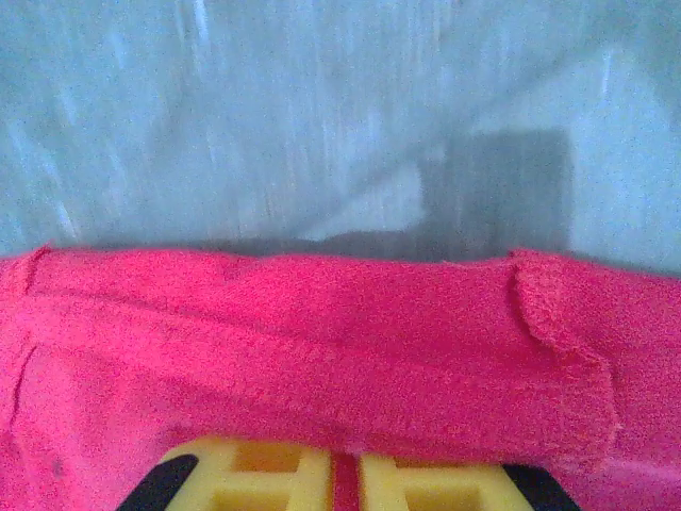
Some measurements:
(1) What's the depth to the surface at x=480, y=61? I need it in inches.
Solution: 3 in.
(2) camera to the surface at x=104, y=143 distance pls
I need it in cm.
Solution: 11 cm.
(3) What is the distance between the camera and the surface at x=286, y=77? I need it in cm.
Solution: 9 cm.
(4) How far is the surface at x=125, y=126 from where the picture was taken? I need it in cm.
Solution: 10 cm.
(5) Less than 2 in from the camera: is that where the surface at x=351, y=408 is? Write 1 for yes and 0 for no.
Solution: 0
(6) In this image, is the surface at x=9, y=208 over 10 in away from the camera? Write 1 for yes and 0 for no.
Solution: 0
